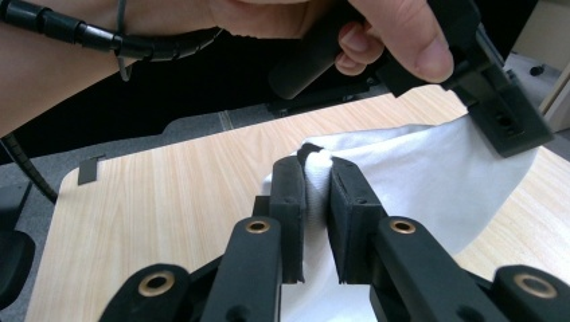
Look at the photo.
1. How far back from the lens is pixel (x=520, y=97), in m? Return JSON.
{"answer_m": 0.136}
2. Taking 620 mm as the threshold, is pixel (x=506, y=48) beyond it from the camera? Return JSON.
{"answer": true}
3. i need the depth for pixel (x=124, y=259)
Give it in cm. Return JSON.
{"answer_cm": 27.8}
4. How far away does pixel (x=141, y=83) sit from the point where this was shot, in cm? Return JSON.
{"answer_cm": 118.3}
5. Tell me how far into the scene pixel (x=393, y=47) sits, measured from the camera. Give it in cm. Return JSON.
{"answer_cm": 11.8}
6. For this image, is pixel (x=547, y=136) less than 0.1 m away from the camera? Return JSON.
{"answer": false}
